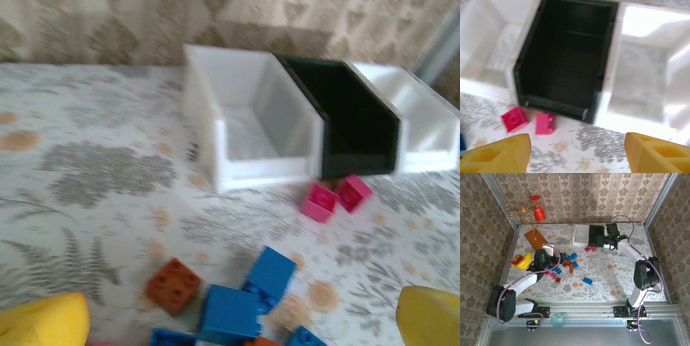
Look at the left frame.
**Question:** I need the width of the brown brick @ <173, 284>. Use mm. A rough figure will do.
**Answer:** 34

**Question:** distance camera the brown brick @ <173, 284>
Use mm. A rough figure will do.
**Answer:** 235

